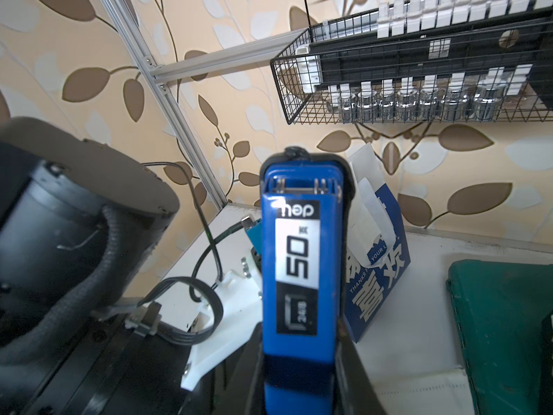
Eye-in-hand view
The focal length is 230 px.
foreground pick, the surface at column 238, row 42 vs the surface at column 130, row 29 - The surface at column 238, row 42.
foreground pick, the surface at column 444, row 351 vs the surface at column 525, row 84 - The surface at column 525, row 84.
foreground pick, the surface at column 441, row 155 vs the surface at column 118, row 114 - The surface at column 441, row 155.
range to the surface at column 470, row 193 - 0.449 m.
